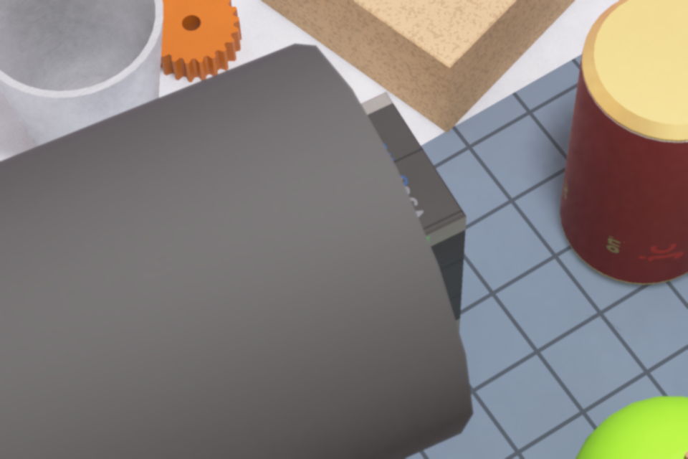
- the gear at x=198, y=37 z distance from camera: 856 mm.
- depth of pixel x=657, y=51: 719 mm.
- farther from viewpoint pixel x=598, y=39 vs pixel x=220, y=20: Pixel x=220, y=20.
- line length the gear at x=198, y=37 to pixel x=220, y=20: 13 mm.
- depth at pixel x=407, y=91: 844 mm.
- how much farther pixel x=674, y=170 is than pixel x=88, y=196: 328 mm.
- camera-to-pixel x=565, y=140 distance: 844 mm.
